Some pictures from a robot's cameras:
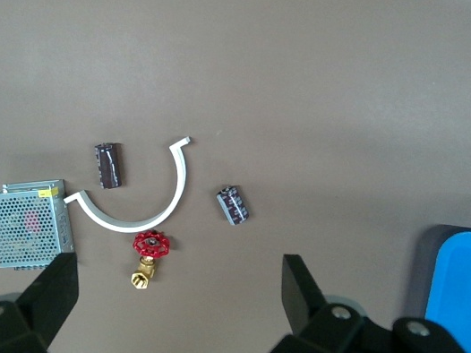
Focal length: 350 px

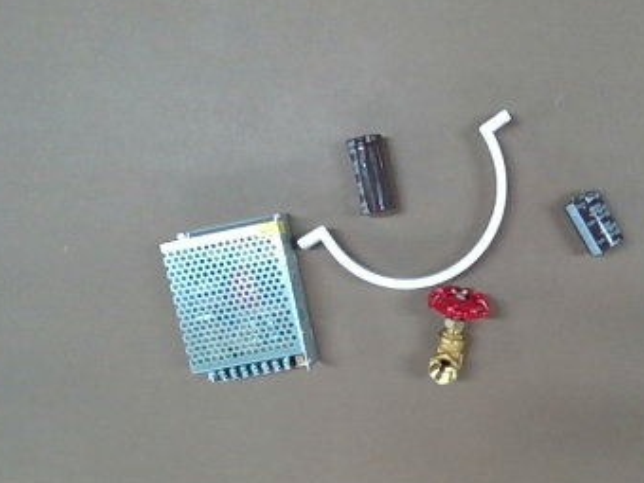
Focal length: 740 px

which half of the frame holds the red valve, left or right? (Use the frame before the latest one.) left
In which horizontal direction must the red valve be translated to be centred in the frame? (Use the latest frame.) left
